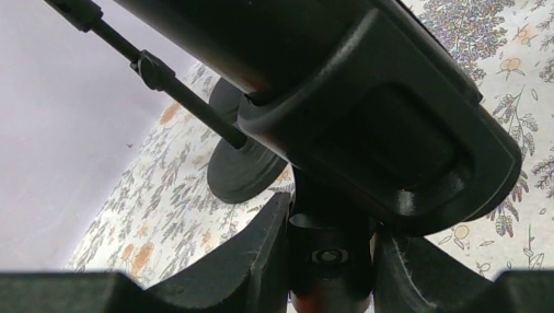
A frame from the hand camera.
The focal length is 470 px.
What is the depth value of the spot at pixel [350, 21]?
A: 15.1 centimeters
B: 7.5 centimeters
B
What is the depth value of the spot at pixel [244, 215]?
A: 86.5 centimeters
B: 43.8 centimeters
B
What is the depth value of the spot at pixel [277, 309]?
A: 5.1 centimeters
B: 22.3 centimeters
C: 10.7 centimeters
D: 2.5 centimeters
C
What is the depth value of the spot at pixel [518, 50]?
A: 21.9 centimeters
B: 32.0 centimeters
B
